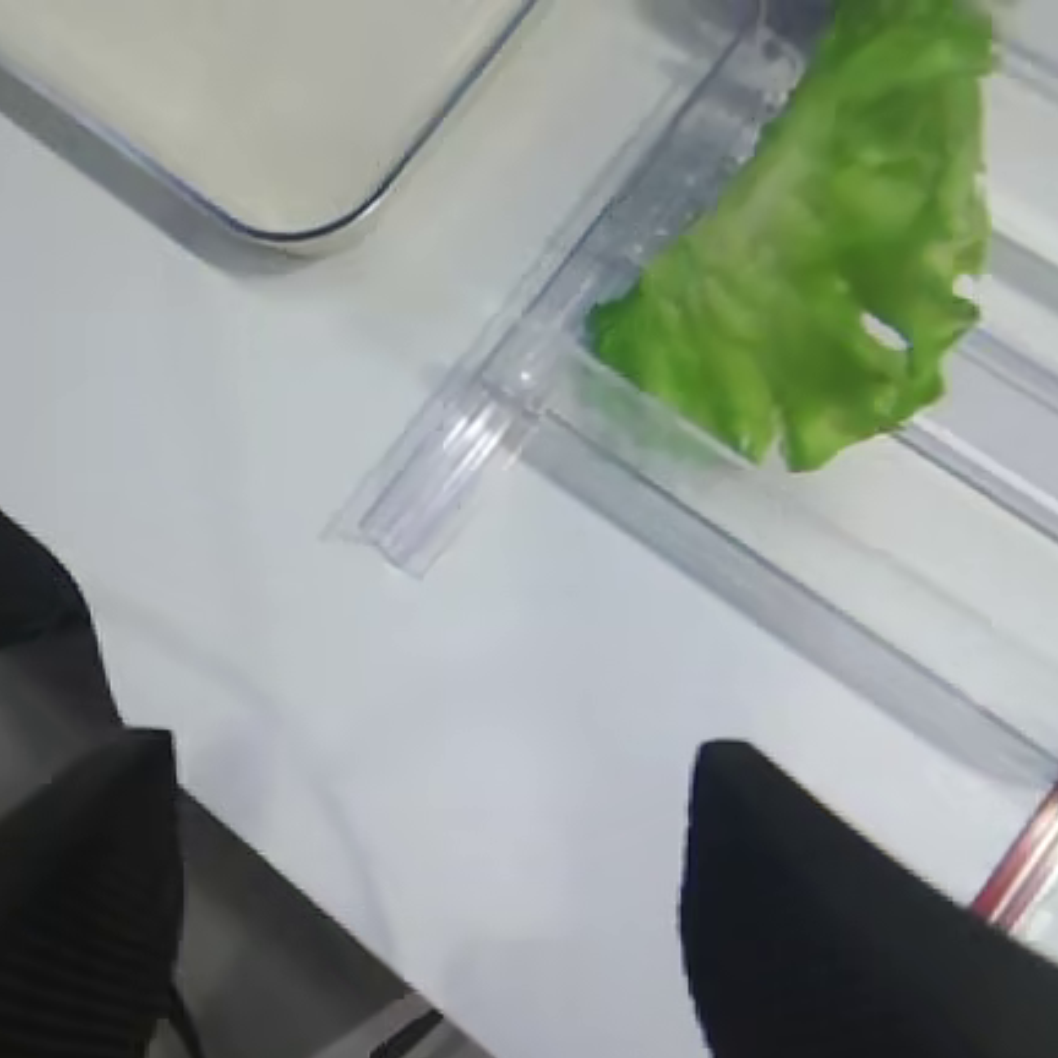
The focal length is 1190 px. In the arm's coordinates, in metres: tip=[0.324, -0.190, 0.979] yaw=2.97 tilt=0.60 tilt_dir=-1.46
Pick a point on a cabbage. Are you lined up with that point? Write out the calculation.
Cabbage: at (824, 233)
Spot straight below the gripper: (571, 789)
Offset right in the picture: about 0.056 m
Offset up in the picture: about 0.109 m
Picture right, in the arm's axes = (cos(yaw), sin(yaw)) = (cos(2.97), sin(2.97)) = (-0.985, 0.171)
Picture up, in the arm's axes = (-sin(yaw), cos(yaw)) = (-0.171, -0.985)
Move = offset right * picture right + offset up * picture up = 0.056 * (-0.985, 0.171) + 0.109 * (-0.171, -0.985) = (-0.074, -0.098) m
Goal = tip + move = (0.324, -0.190) + (-0.074, -0.098) = (0.250, -0.288) m
Length of the move = sqrt((-0.074)^2 + (-0.098)^2) = 0.123 m
Lined up (within 0.02 m)? 0.123 >= 0.02, so no
